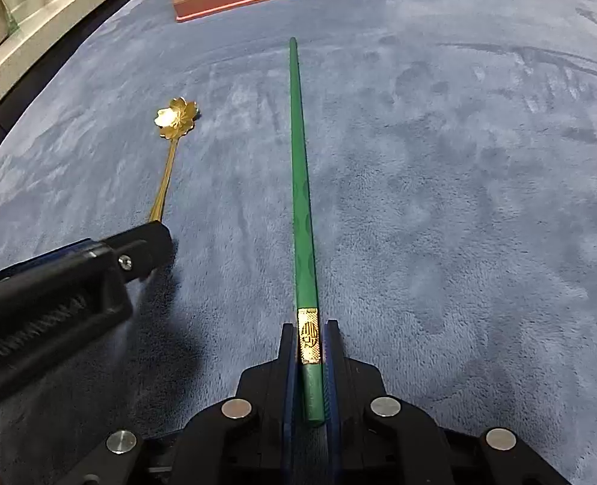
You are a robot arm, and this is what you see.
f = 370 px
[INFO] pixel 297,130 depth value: 183 millimeters
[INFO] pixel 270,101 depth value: 204 millimeters
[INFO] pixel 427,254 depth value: 132 millimeters
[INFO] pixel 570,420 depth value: 86 millimeters
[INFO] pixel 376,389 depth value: 86 millimeters
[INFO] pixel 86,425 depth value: 126 millimeters
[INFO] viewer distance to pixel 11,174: 262 millimeters
